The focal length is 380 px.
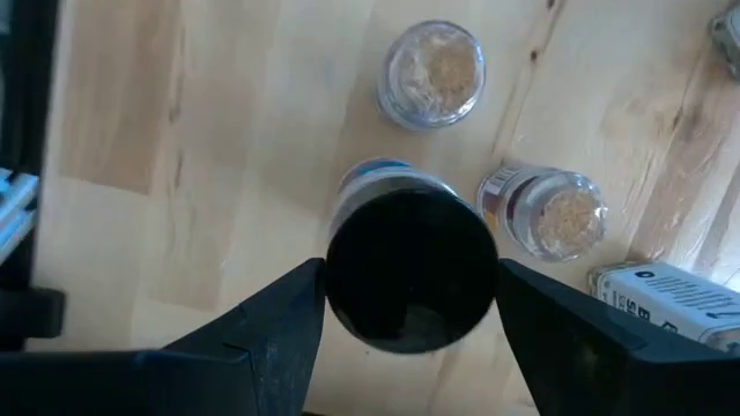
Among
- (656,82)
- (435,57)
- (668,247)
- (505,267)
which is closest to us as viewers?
(505,267)

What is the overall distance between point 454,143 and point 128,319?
0.200 meters

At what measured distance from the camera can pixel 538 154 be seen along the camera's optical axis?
20.2 cm

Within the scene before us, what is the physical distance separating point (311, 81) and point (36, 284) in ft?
0.586

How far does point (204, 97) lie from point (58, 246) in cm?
10.9

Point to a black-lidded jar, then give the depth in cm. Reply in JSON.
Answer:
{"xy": [412, 269], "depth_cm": 10.0}

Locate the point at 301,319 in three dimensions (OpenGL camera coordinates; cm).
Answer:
(-1.7, -2.4, -8.2)

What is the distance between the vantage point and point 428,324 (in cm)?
10.1

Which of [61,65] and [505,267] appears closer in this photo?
[505,267]

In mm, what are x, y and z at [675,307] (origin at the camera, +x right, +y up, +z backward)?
(132, -43, -163)

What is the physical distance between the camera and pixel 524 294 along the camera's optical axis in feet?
0.287

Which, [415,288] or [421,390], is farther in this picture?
[421,390]

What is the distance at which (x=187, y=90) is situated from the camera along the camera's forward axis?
0.181 metres

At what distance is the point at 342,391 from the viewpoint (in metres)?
0.222

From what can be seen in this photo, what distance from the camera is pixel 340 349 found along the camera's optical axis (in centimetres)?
21.6

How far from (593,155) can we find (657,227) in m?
0.061

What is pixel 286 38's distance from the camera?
0.180 metres

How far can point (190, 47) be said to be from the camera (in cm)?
17.7
